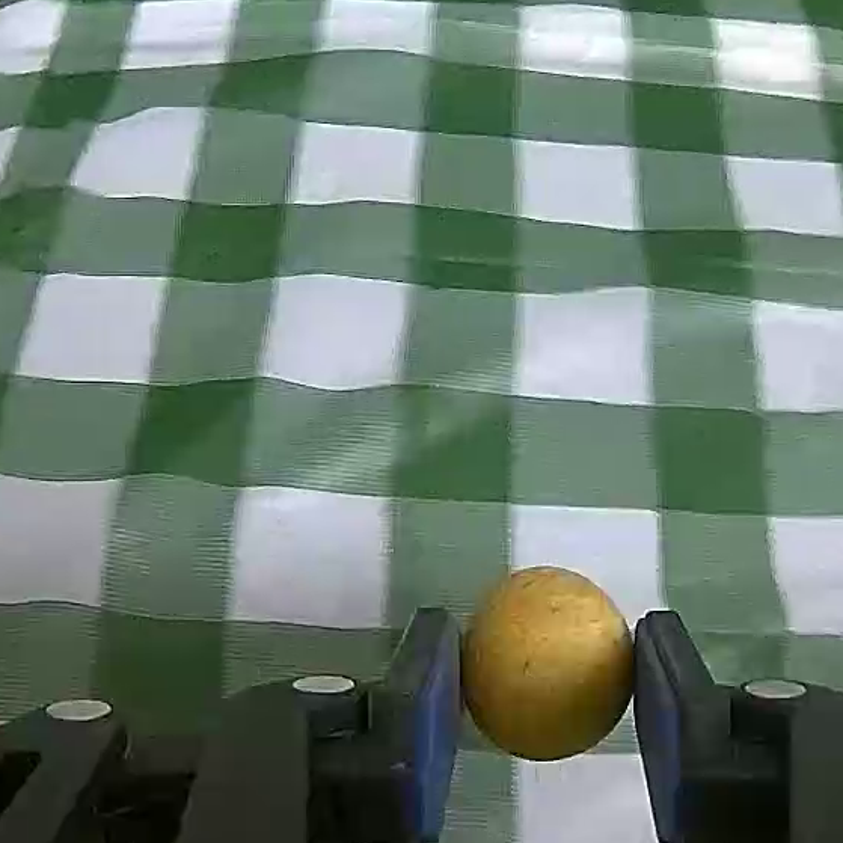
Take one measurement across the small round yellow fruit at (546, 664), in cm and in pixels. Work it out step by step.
Real span: about 2.5 cm
Edge pixels: (546, 567), (546, 759)
Span in the image = 759 - 567 = 192 px
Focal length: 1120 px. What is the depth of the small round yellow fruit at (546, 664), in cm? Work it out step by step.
Distance from the camera = focal length * real span / span in the image = 1120 * 2.5 / 192 = 14.6 cm
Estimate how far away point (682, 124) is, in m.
0.328
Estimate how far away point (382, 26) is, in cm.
33.0
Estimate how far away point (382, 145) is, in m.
0.305
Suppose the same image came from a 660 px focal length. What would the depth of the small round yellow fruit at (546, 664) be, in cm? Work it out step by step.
Distance from the camera = focal length * real span / span in the image = 660 * 2.5 / 192 = 8.6 cm
